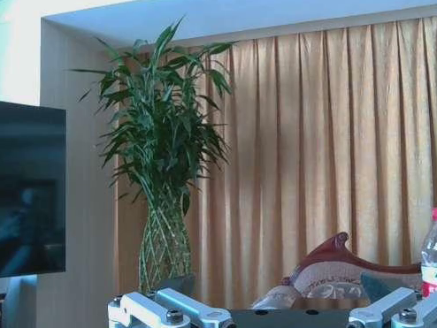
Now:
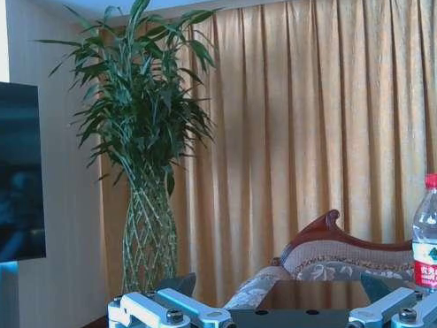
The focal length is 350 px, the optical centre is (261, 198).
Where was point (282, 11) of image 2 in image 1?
[295, 42]
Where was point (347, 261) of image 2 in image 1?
[356, 282]
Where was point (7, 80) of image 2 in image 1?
[37, 103]
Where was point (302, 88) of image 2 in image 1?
[313, 115]
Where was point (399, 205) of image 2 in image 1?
[406, 229]
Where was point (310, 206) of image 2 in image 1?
[318, 228]
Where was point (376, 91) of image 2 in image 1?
[384, 119]
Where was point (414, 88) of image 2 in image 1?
[420, 117]
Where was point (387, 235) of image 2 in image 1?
[393, 258]
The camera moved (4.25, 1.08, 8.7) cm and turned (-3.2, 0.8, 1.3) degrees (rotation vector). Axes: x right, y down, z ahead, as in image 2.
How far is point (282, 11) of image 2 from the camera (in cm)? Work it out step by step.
Same point in image 1: (295, 42)
Lens distortion: small
Corrected for the turn = (295, 42) rotated by (3.2, -0.8, -1.3) degrees = (287, 17)
Shift in y = 17 - 11 = 6 px, too small to triangulate
Estimated depth ≈ 242.2 cm
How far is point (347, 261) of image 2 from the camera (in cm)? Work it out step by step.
Same point in image 1: (356, 282)
Lens distortion: small
Corrected for the turn = (356, 282) rotated by (3.2, -0.8, -1.3) degrees = (351, 259)
Shift in x = 351 - 347 = 4 px, too small to triangulate
Estimated depth ≈ 164.0 cm
